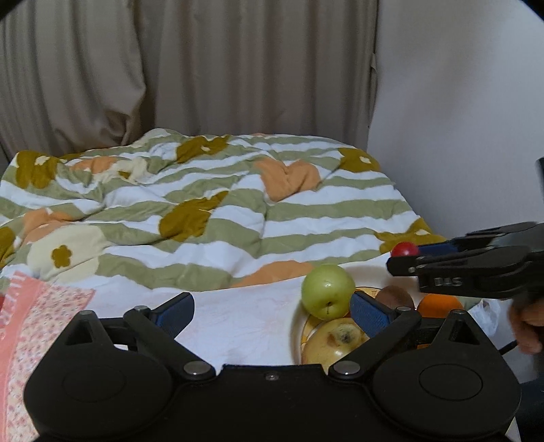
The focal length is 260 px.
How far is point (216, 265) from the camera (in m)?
0.511
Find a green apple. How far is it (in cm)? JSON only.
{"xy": [328, 291], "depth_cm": 22.1}
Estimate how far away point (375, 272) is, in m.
0.289
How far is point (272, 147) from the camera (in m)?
1.010
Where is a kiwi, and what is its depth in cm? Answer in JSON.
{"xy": [394, 296], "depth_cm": 24.3}
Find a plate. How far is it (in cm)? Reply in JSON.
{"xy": [298, 335], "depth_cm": 24.1}
